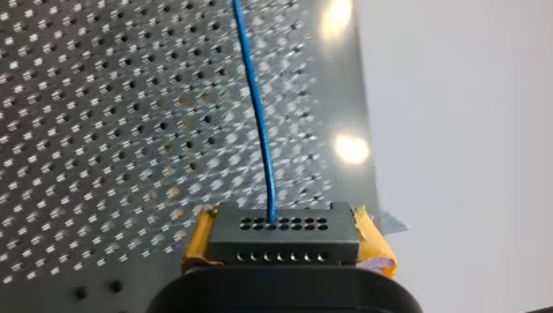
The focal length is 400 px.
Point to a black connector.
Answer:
[285, 242]

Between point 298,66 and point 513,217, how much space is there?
29.0cm

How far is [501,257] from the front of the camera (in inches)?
17.61

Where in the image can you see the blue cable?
(255, 107)

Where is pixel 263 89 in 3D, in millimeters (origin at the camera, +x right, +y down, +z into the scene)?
(-12, -61, 373)

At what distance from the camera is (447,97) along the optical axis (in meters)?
0.42

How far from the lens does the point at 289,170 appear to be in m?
0.38

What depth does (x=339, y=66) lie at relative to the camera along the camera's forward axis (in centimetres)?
38.1

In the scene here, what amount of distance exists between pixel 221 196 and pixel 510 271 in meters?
0.33

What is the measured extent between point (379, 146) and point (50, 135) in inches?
12.08

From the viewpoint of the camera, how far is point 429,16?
16.20 inches

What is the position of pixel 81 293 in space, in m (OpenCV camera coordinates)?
(-0.175, 0.123, 0.362)

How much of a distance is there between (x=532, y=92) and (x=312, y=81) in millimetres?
245

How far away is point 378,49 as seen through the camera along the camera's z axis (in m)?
0.41

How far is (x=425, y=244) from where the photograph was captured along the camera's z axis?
0.43m

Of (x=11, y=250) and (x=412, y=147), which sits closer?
(x=11, y=250)

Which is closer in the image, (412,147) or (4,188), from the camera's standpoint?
(4,188)

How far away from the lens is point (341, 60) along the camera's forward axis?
38.0cm
